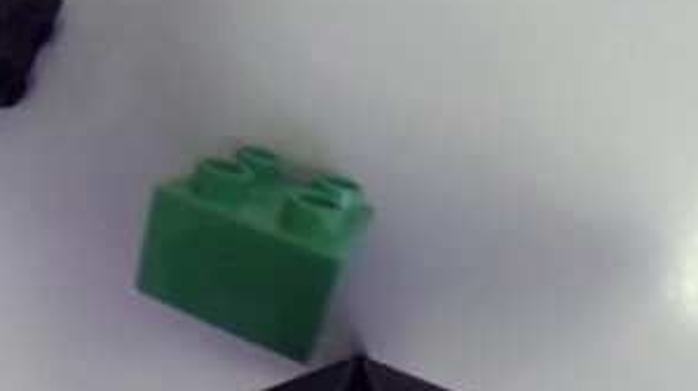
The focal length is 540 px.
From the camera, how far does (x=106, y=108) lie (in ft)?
0.36

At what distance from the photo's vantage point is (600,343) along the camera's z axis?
0.10 m

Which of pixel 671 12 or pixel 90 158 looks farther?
pixel 90 158

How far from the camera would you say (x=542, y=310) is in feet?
0.33

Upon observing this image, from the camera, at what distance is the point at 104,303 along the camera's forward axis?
0.12 m

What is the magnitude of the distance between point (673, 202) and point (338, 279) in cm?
6.6

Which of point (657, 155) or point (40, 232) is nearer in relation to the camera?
point (657, 155)

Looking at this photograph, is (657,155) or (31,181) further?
(31,181)

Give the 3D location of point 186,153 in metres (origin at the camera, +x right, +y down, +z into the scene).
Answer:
(-0.034, -0.009, 0.109)

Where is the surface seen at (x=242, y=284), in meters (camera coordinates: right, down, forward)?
(-0.018, 0.015, 0.090)

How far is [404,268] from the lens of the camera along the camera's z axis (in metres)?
0.10

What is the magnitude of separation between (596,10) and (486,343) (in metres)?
0.07

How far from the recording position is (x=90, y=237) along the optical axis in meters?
0.12

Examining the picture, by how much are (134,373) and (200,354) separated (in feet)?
0.07

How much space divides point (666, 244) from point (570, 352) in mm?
30

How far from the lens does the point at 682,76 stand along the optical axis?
86 millimetres

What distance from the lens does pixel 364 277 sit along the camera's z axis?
0.349ft

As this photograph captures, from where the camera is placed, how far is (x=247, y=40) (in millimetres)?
102

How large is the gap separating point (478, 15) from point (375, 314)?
0.06 meters

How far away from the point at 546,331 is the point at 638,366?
2.4 centimetres

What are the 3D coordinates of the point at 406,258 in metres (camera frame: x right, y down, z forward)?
(0.011, 0.012, 0.104)
